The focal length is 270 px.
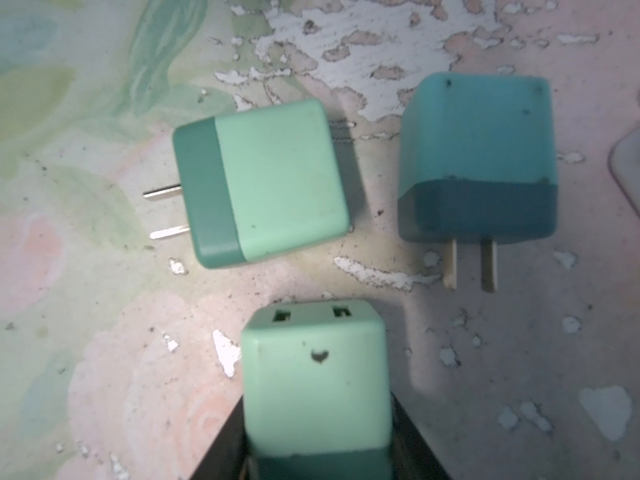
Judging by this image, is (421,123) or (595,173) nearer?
(421,123)

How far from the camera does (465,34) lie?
11.2 centimetres

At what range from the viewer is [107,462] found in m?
0.094

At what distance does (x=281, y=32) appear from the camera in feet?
0.361

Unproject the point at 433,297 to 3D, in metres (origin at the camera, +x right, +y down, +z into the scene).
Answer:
(0.043, 0.021, 0.103)

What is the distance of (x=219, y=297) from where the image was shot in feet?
0.329

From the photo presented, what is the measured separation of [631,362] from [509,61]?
0.118m

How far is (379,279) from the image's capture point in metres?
0.103

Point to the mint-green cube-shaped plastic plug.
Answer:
[316, 374]

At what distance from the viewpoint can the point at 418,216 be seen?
0.082 meters

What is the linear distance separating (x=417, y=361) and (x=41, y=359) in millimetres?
140

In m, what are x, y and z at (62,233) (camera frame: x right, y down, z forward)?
(-0.098, -0.002, 0.101)

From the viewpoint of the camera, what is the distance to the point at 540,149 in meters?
0.080

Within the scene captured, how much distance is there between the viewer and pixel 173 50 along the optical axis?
10.8cm

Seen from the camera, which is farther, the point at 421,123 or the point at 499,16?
the point at 499,16

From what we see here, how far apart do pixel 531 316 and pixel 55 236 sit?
0.183 meters

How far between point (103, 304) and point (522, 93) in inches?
6.13
